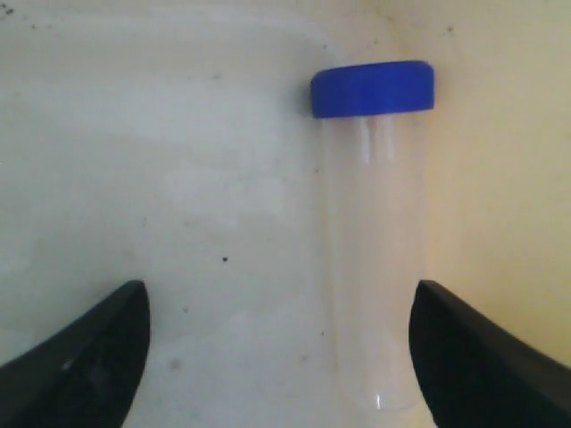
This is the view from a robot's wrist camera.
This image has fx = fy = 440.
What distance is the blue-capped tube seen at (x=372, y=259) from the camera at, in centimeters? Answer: I'd say 14.7 cm.
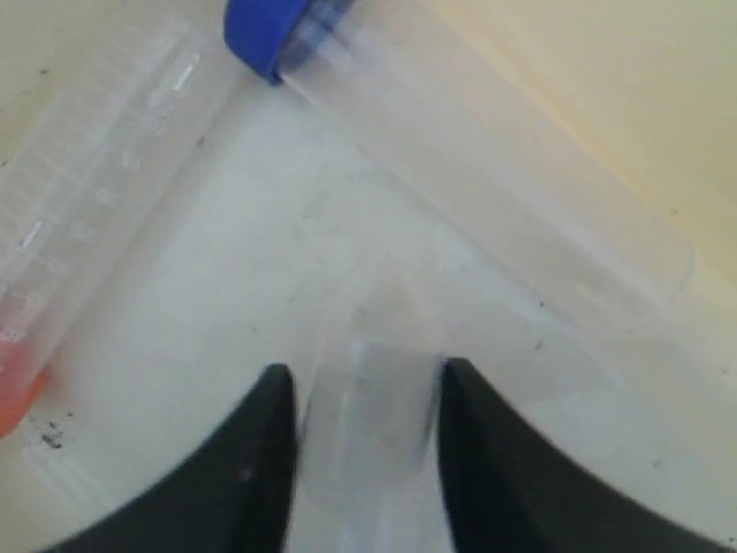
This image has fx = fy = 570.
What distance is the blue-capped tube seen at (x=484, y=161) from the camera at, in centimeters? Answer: I'd say 13.0 cm.
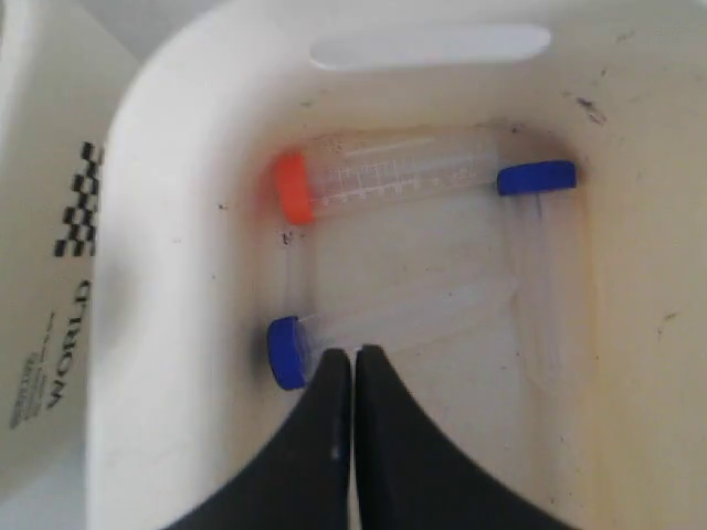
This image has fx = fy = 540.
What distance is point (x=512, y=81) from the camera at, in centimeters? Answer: I'd say 21.4 cm.
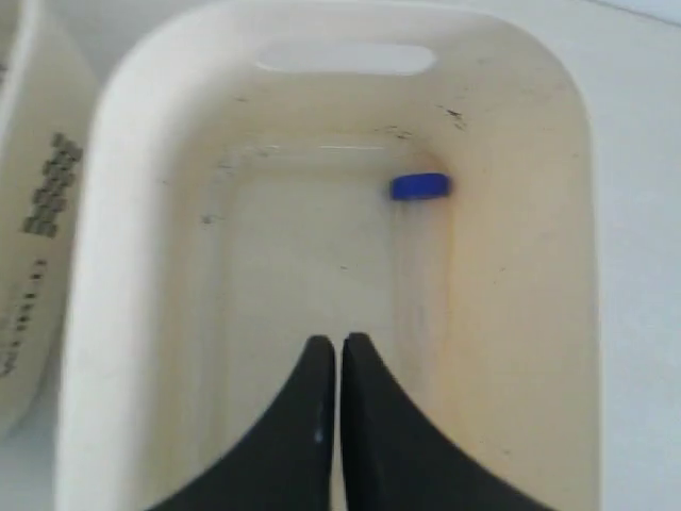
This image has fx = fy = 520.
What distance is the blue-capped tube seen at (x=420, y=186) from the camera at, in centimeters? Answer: I'd say 30.7 cm.
